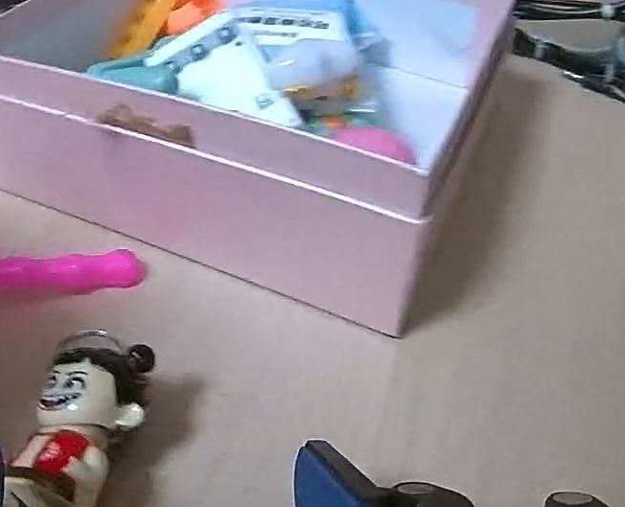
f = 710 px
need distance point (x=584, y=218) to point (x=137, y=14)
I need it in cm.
Roughly 25.0 cm in a straight line.

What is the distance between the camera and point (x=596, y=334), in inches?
The camera is 10.4 in from point (x=596, y=334).

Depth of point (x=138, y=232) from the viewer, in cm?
Estimated at 27.1 cm.

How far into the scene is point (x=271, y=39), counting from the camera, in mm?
About 317 mm from the camera.

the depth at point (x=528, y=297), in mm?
The camera is 274 mm from point (x=528, y=297).

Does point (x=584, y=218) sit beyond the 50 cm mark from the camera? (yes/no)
no

